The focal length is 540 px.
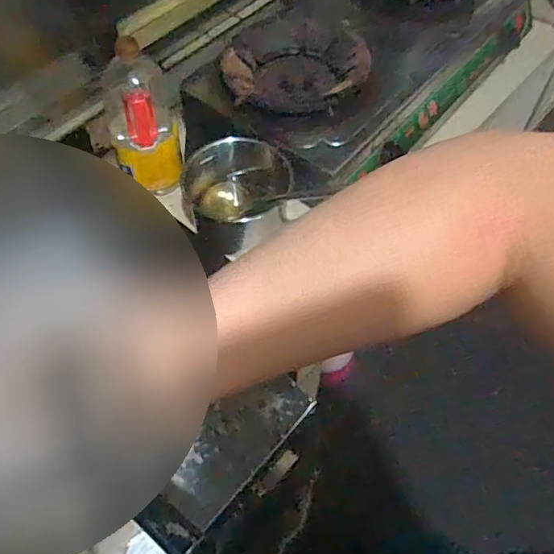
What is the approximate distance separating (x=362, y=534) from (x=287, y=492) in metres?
0.104

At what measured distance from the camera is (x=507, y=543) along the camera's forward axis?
618mm

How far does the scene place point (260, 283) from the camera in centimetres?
24.5

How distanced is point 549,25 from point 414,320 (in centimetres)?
116.5

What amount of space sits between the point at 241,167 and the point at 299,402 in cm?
39.9

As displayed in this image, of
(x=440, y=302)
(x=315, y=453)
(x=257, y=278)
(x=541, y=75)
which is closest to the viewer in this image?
(x=440, y=302)

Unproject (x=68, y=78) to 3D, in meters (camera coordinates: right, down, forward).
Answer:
(-0.392, -0.374, 0.974)

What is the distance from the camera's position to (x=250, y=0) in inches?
43.46

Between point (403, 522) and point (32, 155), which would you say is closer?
point (403, 522)

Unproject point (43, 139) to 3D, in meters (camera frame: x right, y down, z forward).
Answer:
(-0.438, -0.257, 0.971)

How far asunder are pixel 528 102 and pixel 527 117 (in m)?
0.036

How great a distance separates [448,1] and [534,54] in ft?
0.796

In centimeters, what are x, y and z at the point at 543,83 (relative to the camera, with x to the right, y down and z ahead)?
(64.3, -46.9, 130.9)

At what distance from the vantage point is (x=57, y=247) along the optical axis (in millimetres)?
1021

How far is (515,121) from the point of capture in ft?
4.362

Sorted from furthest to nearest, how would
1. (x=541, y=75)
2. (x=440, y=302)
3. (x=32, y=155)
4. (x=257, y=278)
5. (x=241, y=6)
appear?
(x=541, y=75) → (x=241, y=6) → (x=32, y=155) → (x=257, y=278) → (x=440, y=302)

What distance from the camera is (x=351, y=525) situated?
70.3 cm

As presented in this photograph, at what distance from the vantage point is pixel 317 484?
71.7cm

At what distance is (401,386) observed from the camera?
0.706 metres

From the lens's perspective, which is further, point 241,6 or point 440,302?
point 241,6

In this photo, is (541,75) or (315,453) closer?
(315,453)

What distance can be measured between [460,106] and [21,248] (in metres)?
0.885

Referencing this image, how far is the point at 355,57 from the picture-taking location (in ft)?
2.923
